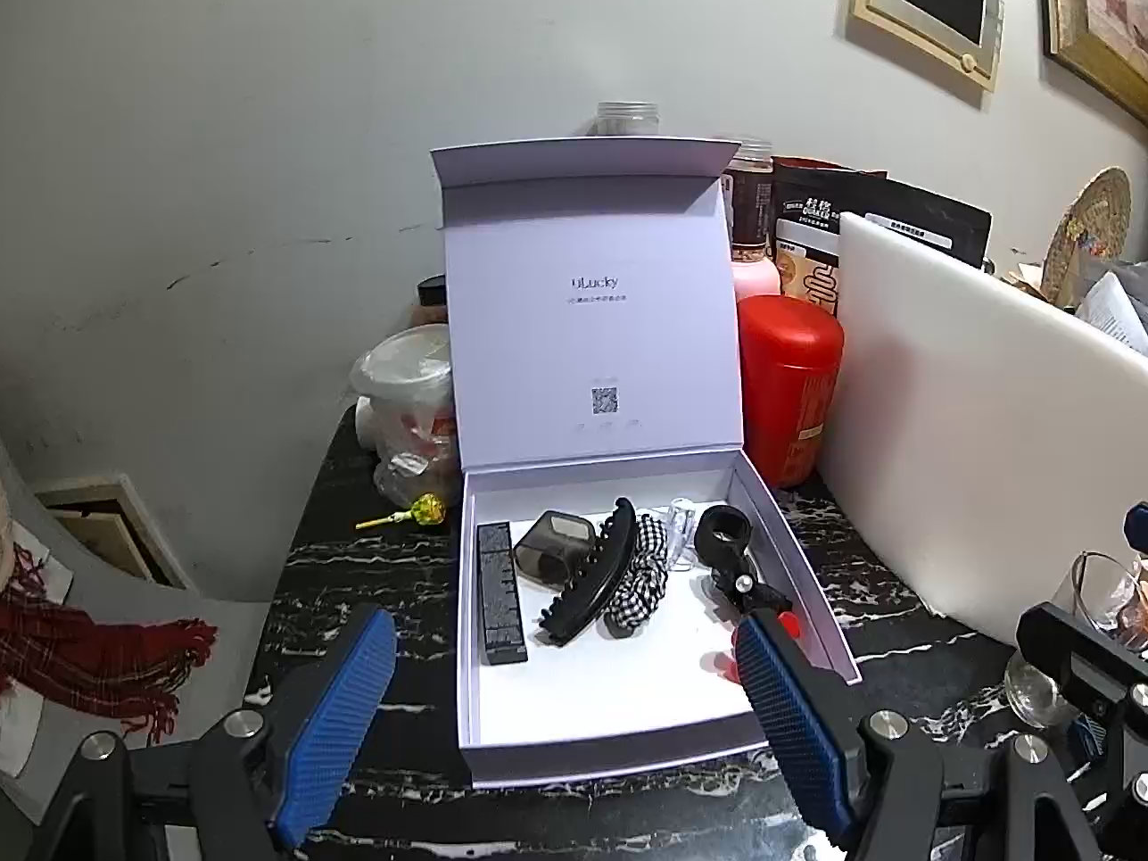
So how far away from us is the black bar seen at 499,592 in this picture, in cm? Maybe 36.5 centimetres.
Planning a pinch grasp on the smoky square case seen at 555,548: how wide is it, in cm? About 5.8 centimetres, judging by the image.
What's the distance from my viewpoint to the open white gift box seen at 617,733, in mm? Depth: 247 millimetres.
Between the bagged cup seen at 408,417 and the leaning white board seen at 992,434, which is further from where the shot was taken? The more distant is the bagged cup.
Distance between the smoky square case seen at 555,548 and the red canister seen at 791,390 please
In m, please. Best guess: 0.220 metres.
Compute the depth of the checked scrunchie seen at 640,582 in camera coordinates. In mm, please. Approximately 362 millimetres.
